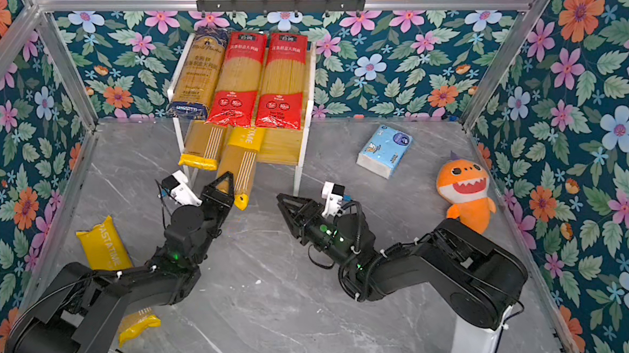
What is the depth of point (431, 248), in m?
0.544
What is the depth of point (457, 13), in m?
0.990
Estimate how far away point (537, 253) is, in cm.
98.7
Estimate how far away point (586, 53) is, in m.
0.825
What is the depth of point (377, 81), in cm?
115.3
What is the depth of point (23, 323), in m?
0.459
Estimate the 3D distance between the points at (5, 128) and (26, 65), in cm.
17.5
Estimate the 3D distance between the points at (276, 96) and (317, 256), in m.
0.337
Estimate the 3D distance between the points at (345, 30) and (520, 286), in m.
0.729
